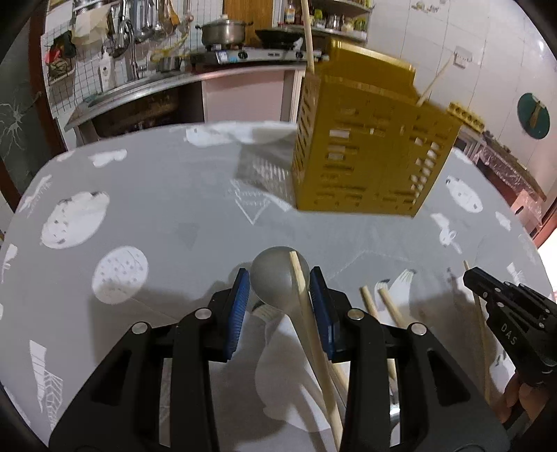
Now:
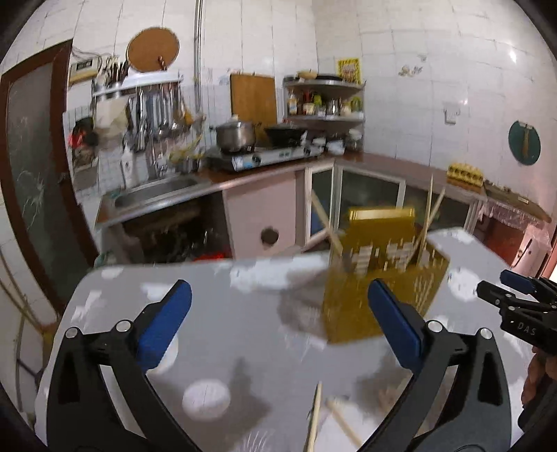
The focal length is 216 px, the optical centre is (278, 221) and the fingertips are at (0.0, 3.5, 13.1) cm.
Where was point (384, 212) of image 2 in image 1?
[376, 52]
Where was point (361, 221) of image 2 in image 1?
[347, 49]
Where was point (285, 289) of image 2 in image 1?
[248, 144]
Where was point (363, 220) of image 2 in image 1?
[349, 48]
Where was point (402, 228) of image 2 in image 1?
[399, 81]
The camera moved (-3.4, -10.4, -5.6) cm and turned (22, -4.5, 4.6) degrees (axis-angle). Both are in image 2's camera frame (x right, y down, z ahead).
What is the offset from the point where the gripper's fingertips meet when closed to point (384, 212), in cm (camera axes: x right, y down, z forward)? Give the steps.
Same point in image 1: (376, 52)
Lens distortion: too large to triangulate
Depth: about 26.1 cm
Right of the camera: about 14.0 cm
Down from the camera: about -1.2 cm
Offset = (right, down, depth) - fingertips = (14.0, -1.2, 26.1) - (0.0, 3.5, 13.1) = (14.0, -4.7, 13.0) cm
Between the fingers? no
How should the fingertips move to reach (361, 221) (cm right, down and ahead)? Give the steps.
Same point in image 1: (347, 49)
Lens distortion: too large to triangulate
Depth: about 25.6 cm
Right of the camera: about 10.4 cm
Down from the camera: about 0.0 cm
Offset = (right, down, depth) - fingertips = (10.4, 0.0, 25.6) - (0.0, 3.5, 13.1) = (10.4, -3.5, 12.5) cm
Between the fingers? no
